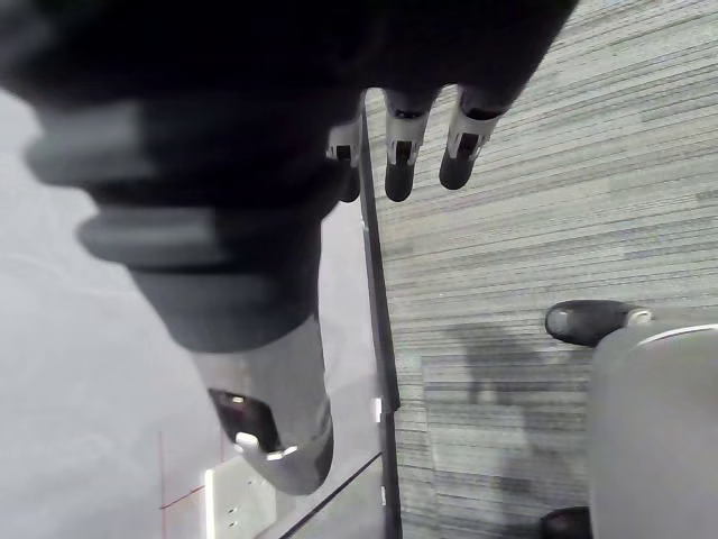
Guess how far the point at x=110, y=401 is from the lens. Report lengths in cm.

24.4cm.

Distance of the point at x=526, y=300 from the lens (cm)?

56.4cm.

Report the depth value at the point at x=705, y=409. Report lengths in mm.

162mm.

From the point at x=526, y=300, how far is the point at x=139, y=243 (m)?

0.610m.

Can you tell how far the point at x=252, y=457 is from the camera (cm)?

8.4cm.

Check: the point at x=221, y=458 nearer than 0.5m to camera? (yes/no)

Yes.

